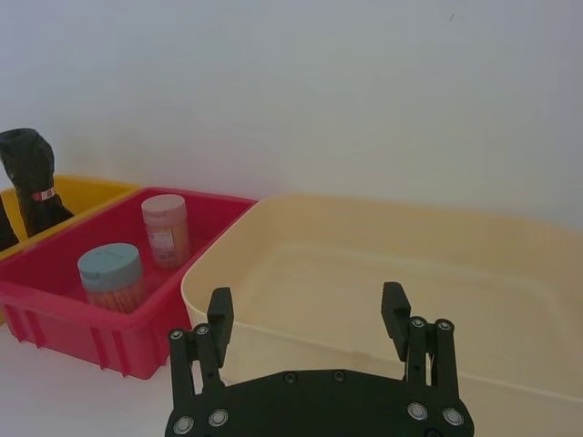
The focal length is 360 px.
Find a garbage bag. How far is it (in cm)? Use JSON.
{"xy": [27, 157], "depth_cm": 39.5}
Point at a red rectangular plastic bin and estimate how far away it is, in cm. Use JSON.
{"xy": [49, 313], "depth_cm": 27.4}
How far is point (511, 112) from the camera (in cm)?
35.7
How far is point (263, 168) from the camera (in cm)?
47.7
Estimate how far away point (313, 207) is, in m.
0.46
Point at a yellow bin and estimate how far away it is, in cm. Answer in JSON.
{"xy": [86, 196], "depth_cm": 53.1}
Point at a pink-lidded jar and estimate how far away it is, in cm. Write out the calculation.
Pixel: (165, 209)
Endpoints: (161, 194), (172, 267)
Size in the image = sqrt((172 - 161)^2 + (267 - 194)^2) = 74 px
Physical size: about 8.9 cm
Distance from the camera = focal length * physical size / size in the image = 360 * 8.9 / 74 = 43.3 cm
